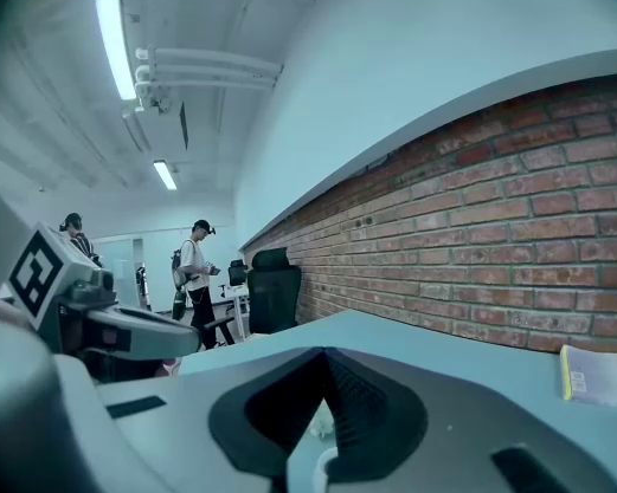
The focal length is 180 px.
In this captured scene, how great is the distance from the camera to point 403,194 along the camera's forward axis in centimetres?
60.5

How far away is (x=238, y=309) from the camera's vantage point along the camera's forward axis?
1.740m

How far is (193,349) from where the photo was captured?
131 millimetres

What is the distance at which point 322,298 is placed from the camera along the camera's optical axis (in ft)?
3.878

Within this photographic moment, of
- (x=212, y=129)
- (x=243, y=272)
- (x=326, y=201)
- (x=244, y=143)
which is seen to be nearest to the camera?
(x=326, y=201)

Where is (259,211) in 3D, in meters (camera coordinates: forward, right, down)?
(2.023, -0.555, -0.407)

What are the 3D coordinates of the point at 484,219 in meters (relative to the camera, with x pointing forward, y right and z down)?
(0.360, 0.484, -0.087)

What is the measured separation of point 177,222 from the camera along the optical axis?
3.926m

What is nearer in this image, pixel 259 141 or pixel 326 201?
pixel 326 201

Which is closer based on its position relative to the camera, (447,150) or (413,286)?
(447,150)

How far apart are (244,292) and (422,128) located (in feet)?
6.297

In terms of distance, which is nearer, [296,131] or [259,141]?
[296,131]

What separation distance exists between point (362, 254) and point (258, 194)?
161.1 cm

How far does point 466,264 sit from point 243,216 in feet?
10.783

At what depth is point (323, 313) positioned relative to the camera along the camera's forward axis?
1176 millimetres

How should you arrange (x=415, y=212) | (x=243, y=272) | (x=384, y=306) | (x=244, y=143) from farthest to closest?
(x=243, y=272) → (x=244, y=143) → (x=384, y=306) → (x=415, y=212)

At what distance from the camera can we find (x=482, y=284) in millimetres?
366

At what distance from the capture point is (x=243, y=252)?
168.45 inches

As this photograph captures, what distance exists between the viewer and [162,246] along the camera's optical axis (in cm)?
374.2

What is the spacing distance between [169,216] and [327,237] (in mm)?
4530

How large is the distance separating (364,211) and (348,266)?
0.302 metres

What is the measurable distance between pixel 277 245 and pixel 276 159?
897 millimetres

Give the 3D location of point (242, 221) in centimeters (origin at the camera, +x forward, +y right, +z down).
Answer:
(339.0, -127.9, -48.6)
